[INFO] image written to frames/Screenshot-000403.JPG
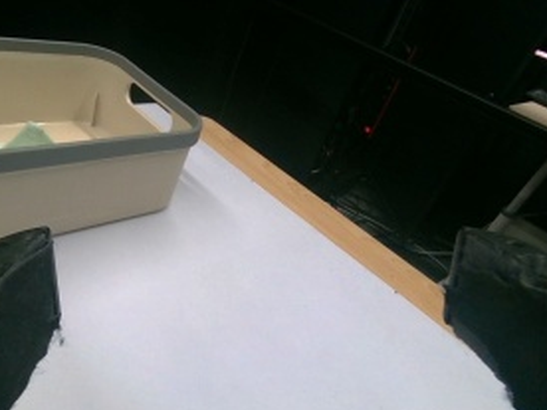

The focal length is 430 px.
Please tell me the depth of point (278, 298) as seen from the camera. Approx. 36 cm.
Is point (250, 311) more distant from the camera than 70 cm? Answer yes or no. No.
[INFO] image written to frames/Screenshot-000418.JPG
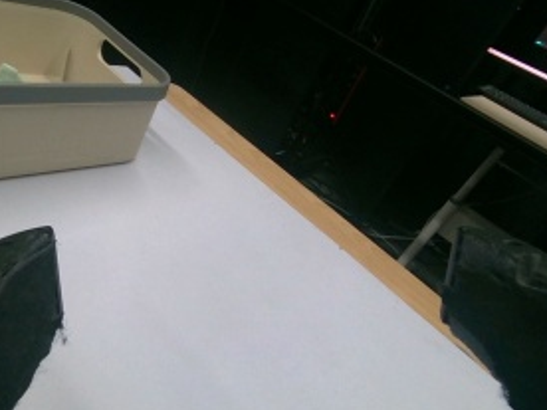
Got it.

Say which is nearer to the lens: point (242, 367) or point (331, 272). Point (242, 367).
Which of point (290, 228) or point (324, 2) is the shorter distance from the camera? Point (290, 228).
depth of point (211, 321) Approx. 30 cm.
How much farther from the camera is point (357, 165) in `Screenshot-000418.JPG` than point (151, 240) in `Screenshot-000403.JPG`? 161 cm.
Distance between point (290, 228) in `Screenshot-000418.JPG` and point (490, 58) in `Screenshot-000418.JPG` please Approx. 132 cm.
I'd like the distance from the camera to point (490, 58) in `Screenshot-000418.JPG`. Approx. 149 cm.
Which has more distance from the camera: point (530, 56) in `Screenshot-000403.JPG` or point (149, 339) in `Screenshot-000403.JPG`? Point (530, 56) in `Screenshot-000403.JPG`.
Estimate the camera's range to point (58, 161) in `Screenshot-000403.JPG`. Approx. 27 cm.
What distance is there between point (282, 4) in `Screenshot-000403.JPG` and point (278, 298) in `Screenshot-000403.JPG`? Approx. 113 cm.
